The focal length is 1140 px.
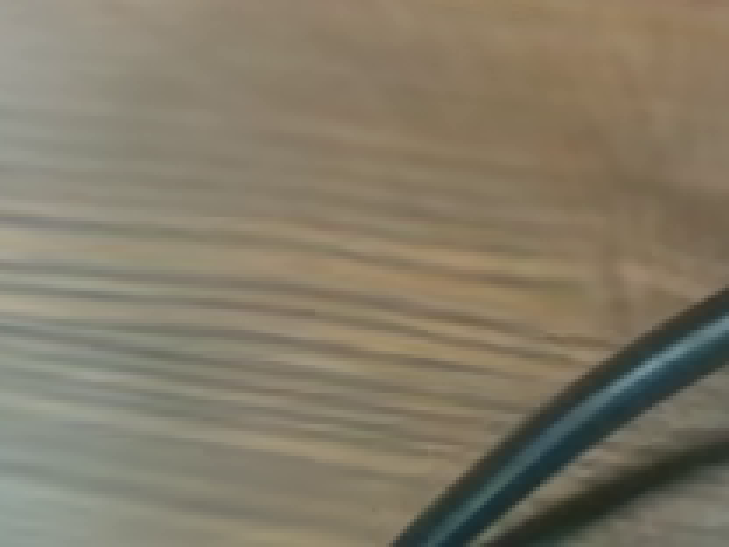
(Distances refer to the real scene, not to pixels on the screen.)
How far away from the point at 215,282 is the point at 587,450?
0.140 feet

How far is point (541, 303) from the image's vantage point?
0.380ft

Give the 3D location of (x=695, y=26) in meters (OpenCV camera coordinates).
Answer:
(0.030, -0.022, 0.107)

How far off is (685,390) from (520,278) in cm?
2.0

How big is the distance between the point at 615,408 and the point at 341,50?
4.5 centimetres

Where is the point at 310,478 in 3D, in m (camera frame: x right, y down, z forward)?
(-0.006, 0.023, 0.124)

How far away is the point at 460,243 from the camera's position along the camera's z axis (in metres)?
0.115

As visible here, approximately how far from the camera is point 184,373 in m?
0.122

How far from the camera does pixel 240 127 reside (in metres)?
0.114

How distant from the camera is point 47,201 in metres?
0.118

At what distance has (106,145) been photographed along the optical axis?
0.380 feet

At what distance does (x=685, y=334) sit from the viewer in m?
0.114

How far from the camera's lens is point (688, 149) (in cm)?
11.0

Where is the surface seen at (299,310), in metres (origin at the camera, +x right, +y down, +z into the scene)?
(-0.007, 0.004, 0.119)

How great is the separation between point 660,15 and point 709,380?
36 millimetres

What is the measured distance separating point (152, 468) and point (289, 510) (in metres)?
0.016

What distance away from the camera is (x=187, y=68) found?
0.370 feet

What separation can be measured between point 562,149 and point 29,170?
2.11 inches
